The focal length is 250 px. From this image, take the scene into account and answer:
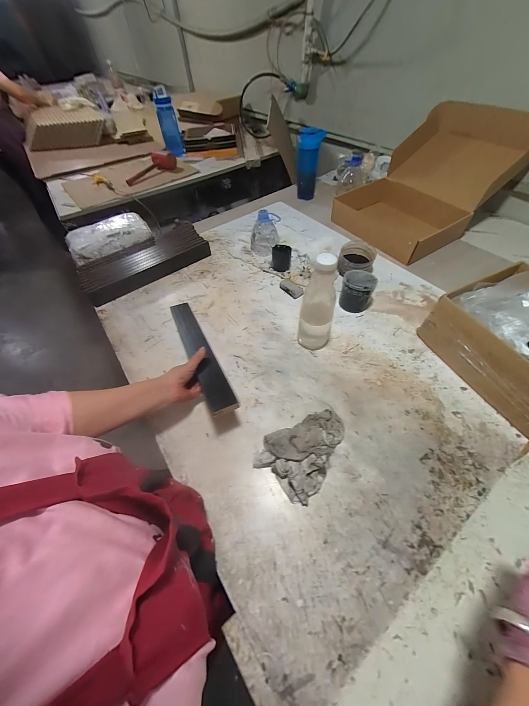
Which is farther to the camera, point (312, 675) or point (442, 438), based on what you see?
point (442, 438)

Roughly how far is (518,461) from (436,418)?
153 mm

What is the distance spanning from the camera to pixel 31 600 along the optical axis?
0.512ft

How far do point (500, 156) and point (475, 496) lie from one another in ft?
3.89

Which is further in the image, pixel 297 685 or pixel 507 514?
pixel 507 514

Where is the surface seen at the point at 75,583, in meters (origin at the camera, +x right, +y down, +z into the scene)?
(-0.133, 0.162, 0.175)

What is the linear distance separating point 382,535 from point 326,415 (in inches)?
7.85

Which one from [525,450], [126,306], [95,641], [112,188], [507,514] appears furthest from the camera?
[112,188]

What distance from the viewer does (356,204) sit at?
1.00 meters

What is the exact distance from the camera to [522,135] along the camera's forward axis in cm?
86.4

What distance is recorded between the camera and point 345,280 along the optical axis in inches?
24.92

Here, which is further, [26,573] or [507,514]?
[507,514]

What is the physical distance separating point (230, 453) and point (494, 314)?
57.3 cm

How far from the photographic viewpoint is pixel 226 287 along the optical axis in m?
0.78

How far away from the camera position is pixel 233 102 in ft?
5.86

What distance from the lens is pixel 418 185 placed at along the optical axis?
1.02 meters

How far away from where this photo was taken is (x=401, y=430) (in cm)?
49.0

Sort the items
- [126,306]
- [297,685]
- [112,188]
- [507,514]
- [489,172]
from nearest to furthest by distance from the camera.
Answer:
[297,685]
[507,514]
[126,306]
[489,172]
[112,188]

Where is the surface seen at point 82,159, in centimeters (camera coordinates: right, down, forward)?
(-149.1, -158.4, 203.9)

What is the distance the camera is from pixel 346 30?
95.8 cm

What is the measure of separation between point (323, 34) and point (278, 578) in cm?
202.5

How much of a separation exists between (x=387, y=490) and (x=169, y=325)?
62.4 cm

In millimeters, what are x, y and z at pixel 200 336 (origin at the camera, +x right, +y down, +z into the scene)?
(-153, -41, 601)
